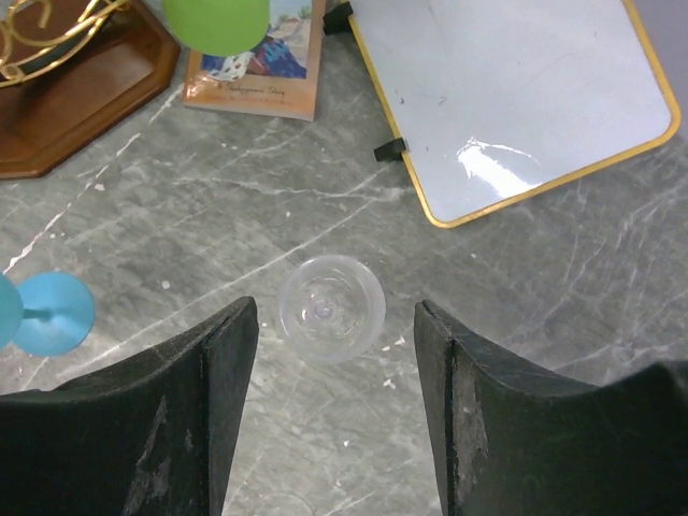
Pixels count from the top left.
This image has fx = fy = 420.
1. Pick the nearer of pixel [362, 335] and pixel [493, 317].
Pixel [362, 335].
2. Measure the straight-line distance from pixel [81, 358] to pixel [102, 77].
26.0 cm.
3. How far is pixel [81, 358] from where the picture was taken?
37.3 cm.
4. What is the true 3D distance from pixel [224, 122] to pixel [493, 317]?
33.3 cm.
5. What's the range from the camera to pixel [102, 77]?
39.5 cm.
